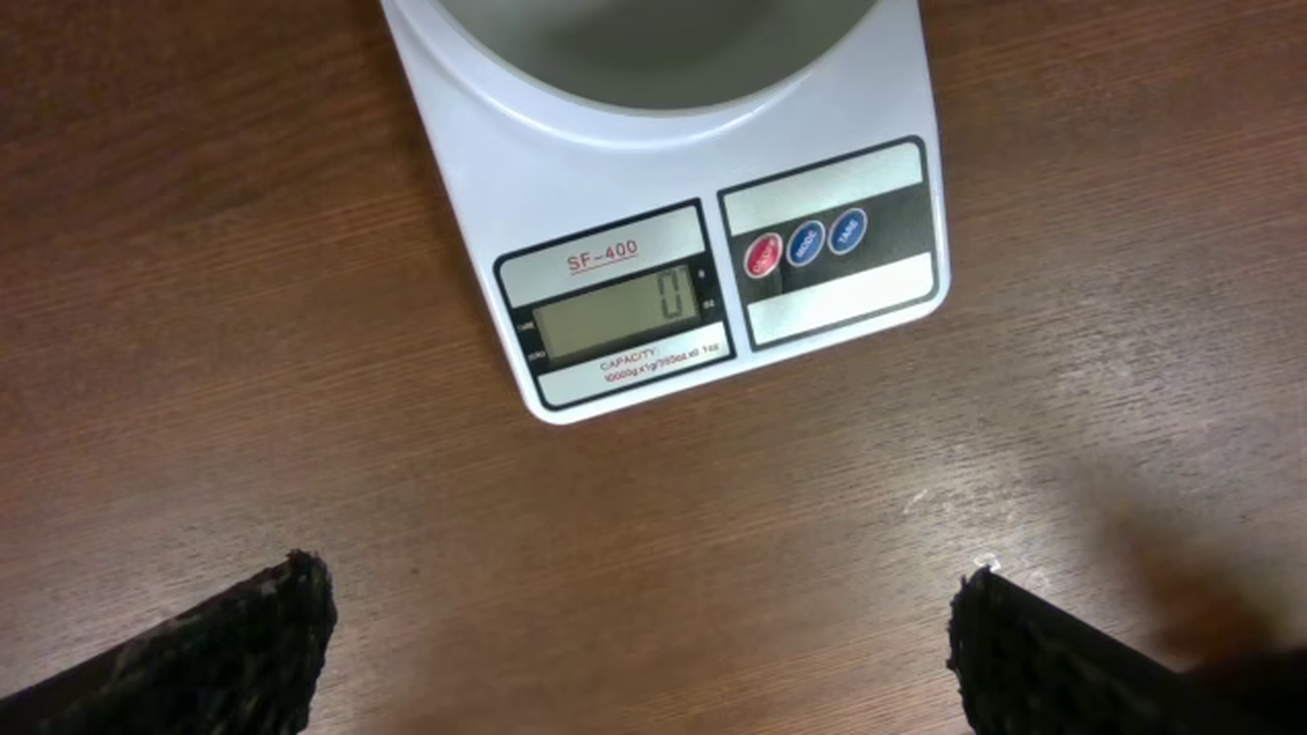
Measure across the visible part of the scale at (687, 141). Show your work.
Actual span ~ 15.2 cm
Edge pixels: (459, 216), (930, 82)
Span in pixels = sqrt((930 - 459)**2 + (216 - 82)**2) = 490 px
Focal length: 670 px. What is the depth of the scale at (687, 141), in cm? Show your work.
Distance from the camera = focal length * actual span / span in pixels = 670 * 15.2 / 490 = 20.8 cm
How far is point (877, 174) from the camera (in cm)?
21.2
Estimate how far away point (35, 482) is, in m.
0.23
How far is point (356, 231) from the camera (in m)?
0.22
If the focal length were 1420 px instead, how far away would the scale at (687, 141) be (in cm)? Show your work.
Distance from the camera = focal length * actual span / span in pixels = 1420 * 15.2 / 490 = 44.0 cm
